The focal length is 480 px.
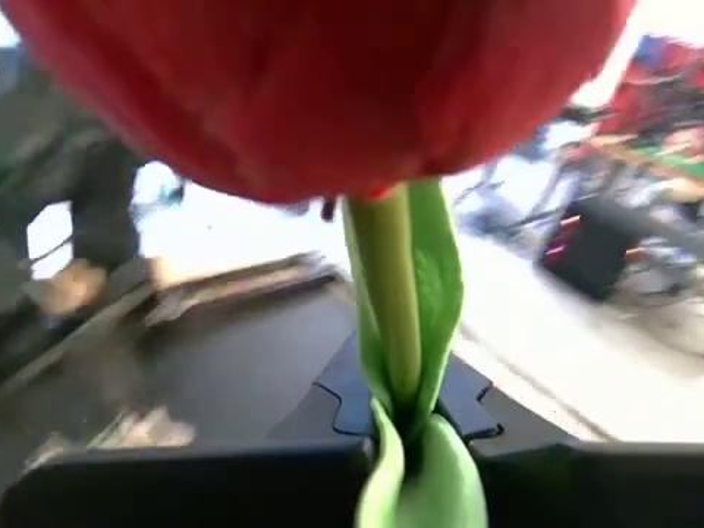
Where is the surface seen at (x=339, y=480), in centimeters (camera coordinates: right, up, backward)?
(-0.1, -1.6, -3.5)

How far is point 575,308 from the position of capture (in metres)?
2.76

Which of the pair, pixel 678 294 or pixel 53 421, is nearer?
pixel 53 421

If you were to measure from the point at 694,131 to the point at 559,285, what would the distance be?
51.66 inches

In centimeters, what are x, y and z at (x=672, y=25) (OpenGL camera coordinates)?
(209.6, 155.9, -309.5)

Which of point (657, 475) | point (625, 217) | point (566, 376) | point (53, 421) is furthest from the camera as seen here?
point (625, 217)

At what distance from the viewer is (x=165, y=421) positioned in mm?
511

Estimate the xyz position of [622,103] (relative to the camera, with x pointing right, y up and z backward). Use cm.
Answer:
(183.6, 108.9, -321.7)

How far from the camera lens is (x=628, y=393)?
2211mm

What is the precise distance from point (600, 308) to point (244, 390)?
2.77 metres

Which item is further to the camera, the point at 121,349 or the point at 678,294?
the point at 678,294

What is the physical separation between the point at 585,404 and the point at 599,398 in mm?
106

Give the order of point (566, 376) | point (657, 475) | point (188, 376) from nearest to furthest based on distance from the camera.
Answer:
point (657, 475) → point (188, 376) → point (566, 376)

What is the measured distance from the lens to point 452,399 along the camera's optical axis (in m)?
0.08

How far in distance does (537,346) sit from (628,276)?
110.8 cm

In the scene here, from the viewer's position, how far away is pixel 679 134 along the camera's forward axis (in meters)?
3.04

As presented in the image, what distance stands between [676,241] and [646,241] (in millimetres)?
182

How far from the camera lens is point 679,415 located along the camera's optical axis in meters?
2.16

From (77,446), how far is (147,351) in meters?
0.14

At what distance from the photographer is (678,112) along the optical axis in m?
3.05

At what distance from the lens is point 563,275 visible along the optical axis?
303.0cm

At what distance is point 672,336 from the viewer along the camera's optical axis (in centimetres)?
272.9
